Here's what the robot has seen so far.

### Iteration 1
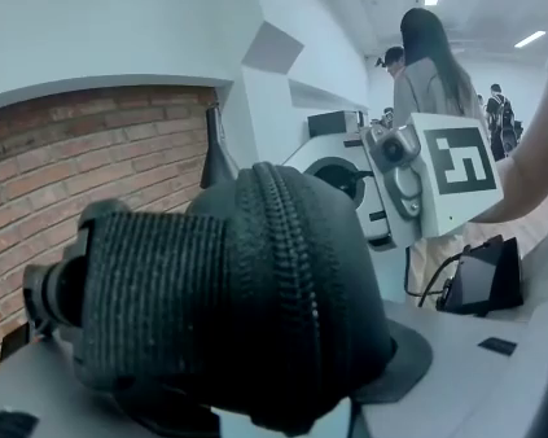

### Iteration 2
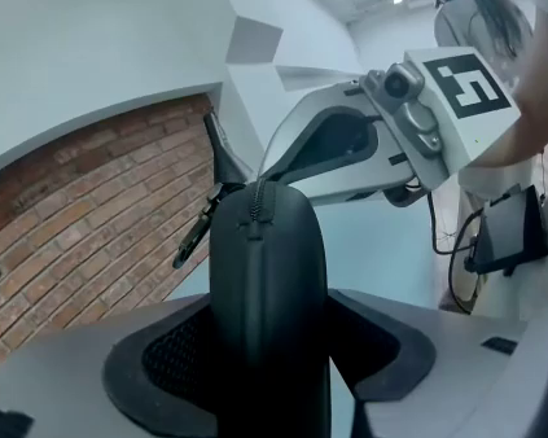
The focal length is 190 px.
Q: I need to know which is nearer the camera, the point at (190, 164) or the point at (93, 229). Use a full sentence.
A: Looking at the point at (190, 164) and the point at (93, 229), what sits nearer the lens is the point at (93, 229).
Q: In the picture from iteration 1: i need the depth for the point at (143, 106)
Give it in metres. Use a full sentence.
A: The point at (143, 106) sits 0.584 m from the camera.
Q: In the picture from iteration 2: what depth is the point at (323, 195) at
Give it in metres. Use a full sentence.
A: Relative to the camera, the point at (323, 195) sits at a depth of 0.110 m.
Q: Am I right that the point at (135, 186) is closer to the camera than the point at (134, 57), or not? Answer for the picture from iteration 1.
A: no
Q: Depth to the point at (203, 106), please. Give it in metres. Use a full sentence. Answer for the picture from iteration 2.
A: Seen from the camera, the point at (203, 106) lies at a depth of 0.868 m.
